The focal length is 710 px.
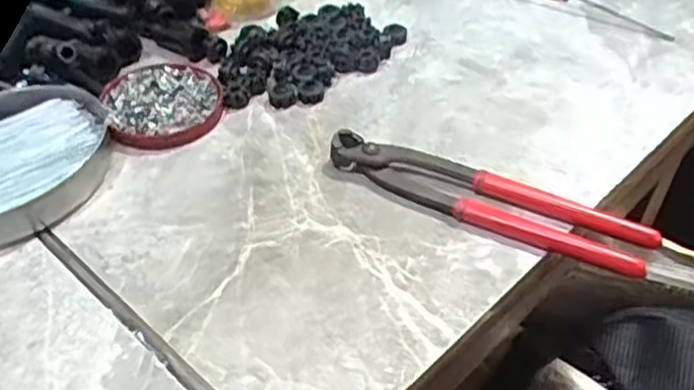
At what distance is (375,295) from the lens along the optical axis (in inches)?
15.02

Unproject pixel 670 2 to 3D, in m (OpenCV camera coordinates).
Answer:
(0.279, -0.166, 0.608)

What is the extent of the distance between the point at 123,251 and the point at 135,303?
0.04 meters

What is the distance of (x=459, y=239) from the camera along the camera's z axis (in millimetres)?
410

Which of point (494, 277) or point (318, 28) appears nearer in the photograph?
point (494, 277)

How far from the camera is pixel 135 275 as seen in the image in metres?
0.40

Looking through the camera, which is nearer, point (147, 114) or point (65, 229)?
point (65, 229)

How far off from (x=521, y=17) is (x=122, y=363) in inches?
16.07

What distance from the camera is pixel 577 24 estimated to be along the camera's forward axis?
22.65 inches

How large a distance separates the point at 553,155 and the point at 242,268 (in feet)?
0.71

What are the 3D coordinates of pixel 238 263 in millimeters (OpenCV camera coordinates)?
(-61, 39, 400)

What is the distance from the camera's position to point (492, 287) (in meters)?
0.38

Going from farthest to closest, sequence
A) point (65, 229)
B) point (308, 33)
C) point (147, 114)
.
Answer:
point (308, 33)
point (147, 114)
point (65, 229)

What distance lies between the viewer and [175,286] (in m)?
0.39

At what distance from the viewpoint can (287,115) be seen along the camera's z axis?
19.48 inches

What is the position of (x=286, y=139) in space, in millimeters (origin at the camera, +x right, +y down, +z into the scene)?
(-40, -37, 478)

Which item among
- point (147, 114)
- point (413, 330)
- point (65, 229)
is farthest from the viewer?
point (147, 114)

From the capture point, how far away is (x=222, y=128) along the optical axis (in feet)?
1.61

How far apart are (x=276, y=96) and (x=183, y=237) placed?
0.449ft

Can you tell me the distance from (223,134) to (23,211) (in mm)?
134

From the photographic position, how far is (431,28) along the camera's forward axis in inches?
22.62

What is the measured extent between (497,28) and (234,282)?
312mm
